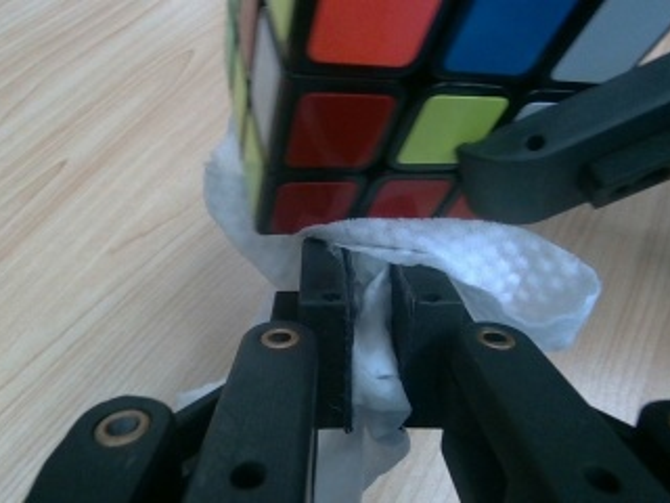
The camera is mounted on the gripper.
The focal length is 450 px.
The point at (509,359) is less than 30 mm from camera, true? no
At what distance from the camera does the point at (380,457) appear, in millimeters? approximately 90 mm
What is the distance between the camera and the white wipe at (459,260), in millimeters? approximately 96 mm
